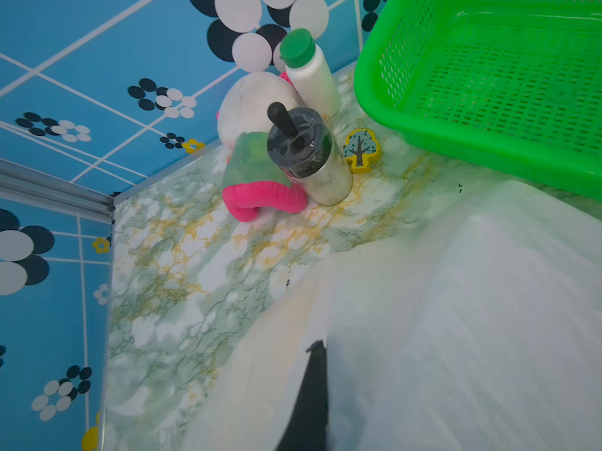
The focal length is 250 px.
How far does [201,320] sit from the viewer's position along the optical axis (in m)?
0.370

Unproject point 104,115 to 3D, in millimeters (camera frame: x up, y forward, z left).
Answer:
(162, 412, 305)

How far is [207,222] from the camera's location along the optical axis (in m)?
0.411

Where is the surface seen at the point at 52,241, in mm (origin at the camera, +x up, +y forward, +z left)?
(-23, 477, 427)

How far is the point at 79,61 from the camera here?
0.340 metres

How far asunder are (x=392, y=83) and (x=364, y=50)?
0.056 meters

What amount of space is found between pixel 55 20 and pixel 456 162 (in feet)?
1.583

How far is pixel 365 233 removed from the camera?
30.0cm

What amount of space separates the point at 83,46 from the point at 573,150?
57.0 centimetres

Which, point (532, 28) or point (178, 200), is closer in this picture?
point (532, 28)

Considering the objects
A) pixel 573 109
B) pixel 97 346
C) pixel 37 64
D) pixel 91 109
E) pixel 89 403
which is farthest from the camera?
pixel 97 346

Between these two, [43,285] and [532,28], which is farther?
[43,285]

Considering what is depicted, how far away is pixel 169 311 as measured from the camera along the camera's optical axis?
1.309 feet

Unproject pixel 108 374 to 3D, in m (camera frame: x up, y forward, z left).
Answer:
(-0.210, 0.421, 0.288)

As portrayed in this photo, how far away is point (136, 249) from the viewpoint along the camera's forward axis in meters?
0.466

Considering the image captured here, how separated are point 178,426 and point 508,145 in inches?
17.98

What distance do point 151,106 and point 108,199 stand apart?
9.97 inches

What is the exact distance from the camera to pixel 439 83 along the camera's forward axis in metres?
0.300

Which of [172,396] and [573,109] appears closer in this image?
[573,109]

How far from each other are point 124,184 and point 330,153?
19.36 inches

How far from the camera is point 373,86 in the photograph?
239 mm

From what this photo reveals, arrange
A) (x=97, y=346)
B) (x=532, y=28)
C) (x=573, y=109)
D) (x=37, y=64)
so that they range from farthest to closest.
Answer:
1. (x=97, y=346)
2. (x=37, y=64)
3. (x=532, y=28)
4. (x=573, y=109)

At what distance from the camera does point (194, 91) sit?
1.324ft
